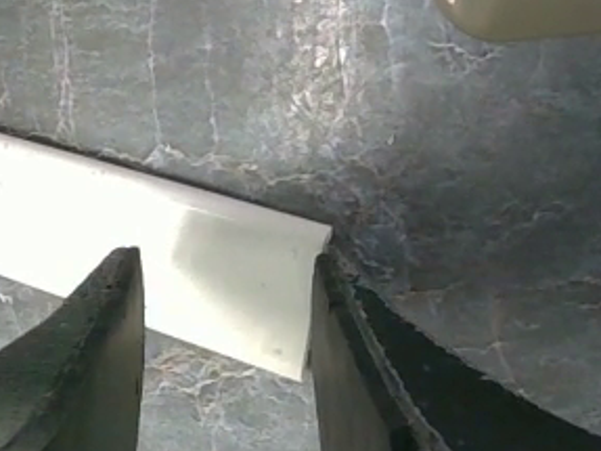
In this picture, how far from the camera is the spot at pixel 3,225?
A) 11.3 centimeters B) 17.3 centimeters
B
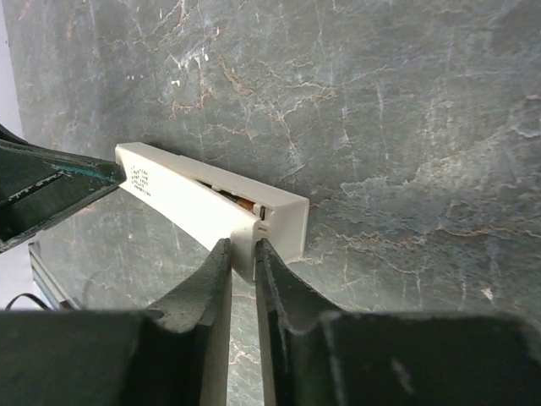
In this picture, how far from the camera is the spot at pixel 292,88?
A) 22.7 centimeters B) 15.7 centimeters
B
